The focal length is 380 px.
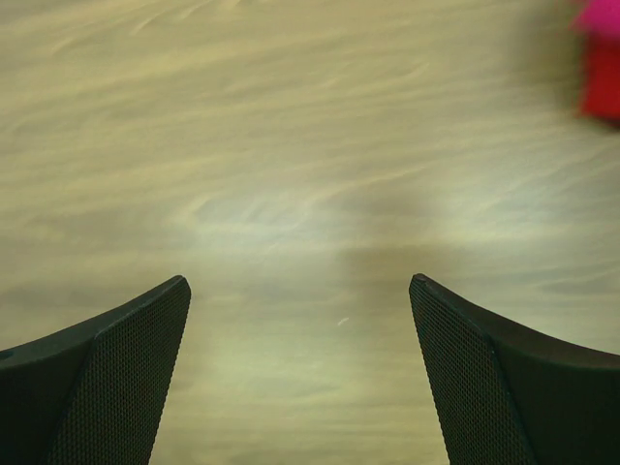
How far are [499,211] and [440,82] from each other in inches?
4.01

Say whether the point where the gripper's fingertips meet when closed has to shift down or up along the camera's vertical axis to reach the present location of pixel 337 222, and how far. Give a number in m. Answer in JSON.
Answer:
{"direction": "up", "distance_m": 0.029}

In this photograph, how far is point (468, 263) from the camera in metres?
0.27

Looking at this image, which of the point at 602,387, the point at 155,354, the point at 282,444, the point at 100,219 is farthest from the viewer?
the point at 100,219

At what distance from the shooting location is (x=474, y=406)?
0.302 feet

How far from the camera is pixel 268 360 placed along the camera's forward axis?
0.32 metres

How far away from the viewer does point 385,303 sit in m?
0.29

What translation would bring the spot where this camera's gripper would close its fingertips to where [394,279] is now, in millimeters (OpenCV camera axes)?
(68, 14, 137)

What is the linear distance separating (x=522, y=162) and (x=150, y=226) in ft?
1.00

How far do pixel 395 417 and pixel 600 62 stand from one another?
266mm

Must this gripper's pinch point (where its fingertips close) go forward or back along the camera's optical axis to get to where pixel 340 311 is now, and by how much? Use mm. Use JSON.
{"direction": "forward", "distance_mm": 149}

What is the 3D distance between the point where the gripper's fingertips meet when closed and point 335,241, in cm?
15.1

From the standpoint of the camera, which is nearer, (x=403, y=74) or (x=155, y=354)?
(x=155, y=354)

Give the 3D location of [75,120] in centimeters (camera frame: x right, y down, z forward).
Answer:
(-22.6, -10.9, 35.8)

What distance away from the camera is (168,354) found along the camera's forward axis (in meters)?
0.13

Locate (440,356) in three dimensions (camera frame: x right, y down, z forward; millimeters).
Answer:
(39, 38, 116)

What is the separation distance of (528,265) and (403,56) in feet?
0.58

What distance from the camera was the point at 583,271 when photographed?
0.25m

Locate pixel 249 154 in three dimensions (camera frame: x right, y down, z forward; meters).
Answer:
(-0.052, -0.066, 0.314)

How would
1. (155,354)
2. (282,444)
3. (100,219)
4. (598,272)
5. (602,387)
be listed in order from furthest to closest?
1. (100,219)
2. (282,444)
3. (598,272)
4. (155,354)
5. (602,387)

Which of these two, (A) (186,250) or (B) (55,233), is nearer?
(A) (186,250)

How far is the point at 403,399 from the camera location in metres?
0.29

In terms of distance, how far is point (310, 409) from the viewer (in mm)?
307

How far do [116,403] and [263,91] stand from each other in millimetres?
266

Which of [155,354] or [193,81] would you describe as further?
[193,81]

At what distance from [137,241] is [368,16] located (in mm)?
271

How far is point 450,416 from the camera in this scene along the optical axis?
0.11 metres
